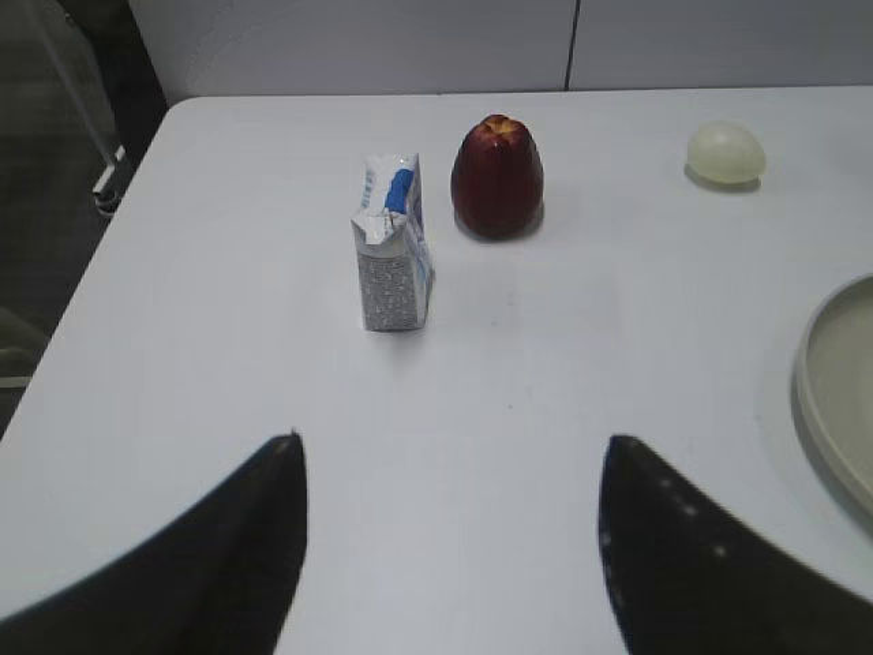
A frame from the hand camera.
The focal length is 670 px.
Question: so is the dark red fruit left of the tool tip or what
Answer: No.

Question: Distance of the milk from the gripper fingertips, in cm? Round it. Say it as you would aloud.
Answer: Twenty-six centimetres.

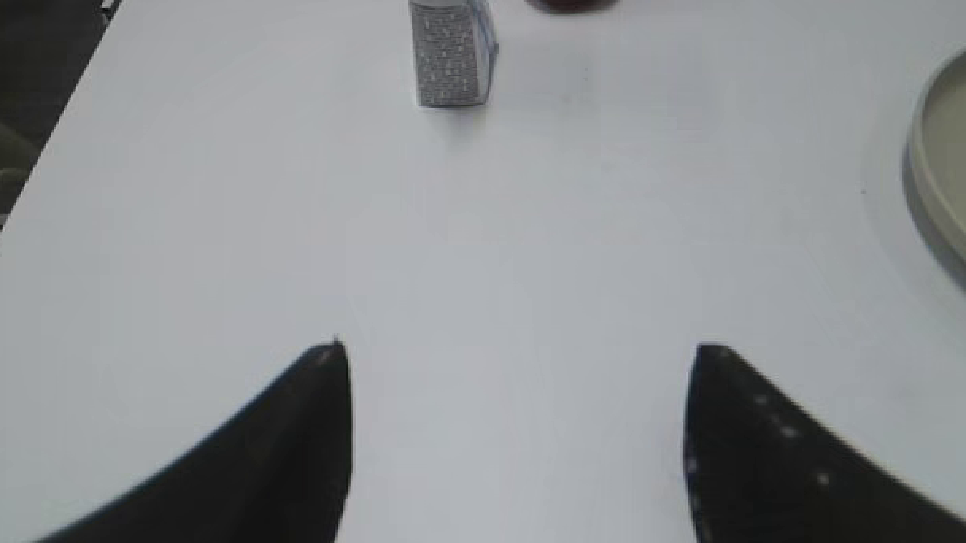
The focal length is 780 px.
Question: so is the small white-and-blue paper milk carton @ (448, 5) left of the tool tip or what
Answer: Yes.

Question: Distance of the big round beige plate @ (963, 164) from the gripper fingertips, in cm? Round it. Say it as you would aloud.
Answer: Thirty-seven centimetres.

